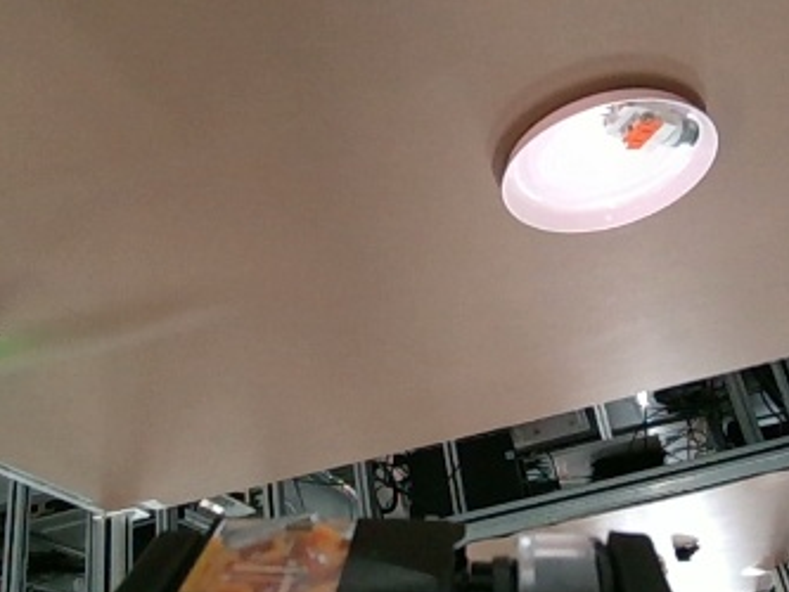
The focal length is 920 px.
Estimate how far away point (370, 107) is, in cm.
67.4
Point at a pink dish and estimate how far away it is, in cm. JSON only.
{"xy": [607, 157], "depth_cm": 75.6}
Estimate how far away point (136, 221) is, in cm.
74.7
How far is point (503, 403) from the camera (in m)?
1.251
